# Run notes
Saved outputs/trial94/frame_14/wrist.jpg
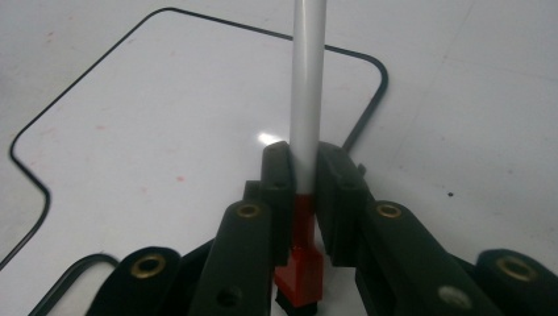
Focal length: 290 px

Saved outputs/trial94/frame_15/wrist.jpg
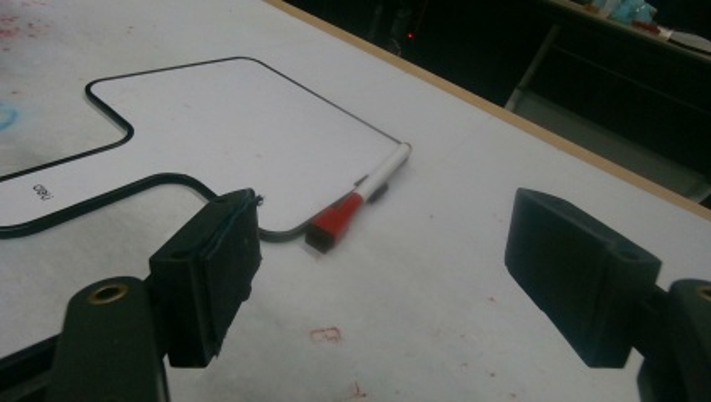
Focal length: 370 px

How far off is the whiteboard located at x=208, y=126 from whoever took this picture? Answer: Approx. 0.260 m.
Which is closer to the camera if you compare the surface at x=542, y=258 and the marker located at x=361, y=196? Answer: The surface at x=542, y=258.
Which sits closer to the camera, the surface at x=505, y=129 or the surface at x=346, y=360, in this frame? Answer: The surface at x=346, y=360.
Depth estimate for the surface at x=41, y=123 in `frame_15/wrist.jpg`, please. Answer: Approx. 0.226 m.
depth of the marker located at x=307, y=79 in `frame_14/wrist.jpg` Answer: Approx. 0.086 m.
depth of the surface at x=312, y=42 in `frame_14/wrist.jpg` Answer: Approx. 0.083 m.
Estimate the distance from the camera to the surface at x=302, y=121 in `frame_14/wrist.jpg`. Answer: Approx. 0.090 m.
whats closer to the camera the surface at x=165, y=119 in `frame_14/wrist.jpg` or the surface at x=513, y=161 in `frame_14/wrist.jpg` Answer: The surface at x=513, y=161 in `frame_14/wrist.jpg`.
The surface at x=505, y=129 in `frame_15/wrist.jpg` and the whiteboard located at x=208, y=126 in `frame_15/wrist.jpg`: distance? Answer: Approx. 0.303 m.
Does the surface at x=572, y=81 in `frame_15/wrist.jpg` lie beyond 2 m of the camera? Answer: Nope.
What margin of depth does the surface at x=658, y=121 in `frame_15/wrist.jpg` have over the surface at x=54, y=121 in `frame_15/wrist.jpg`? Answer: Approx. 1.114 m.
